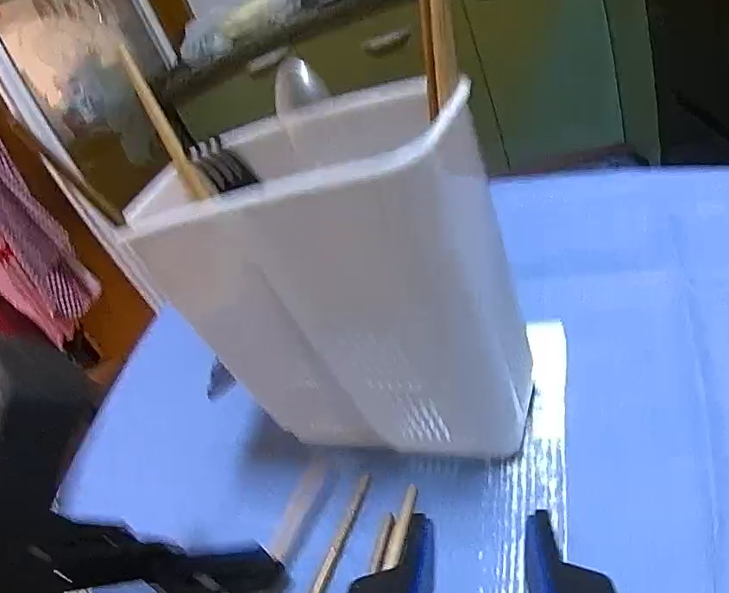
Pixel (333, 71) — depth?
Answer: The depth is 57.0 inches.
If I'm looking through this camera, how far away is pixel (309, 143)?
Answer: Looks like 8.4 inches.
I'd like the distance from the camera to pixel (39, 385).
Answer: Roughly 4.5 inches from the viewpoint.
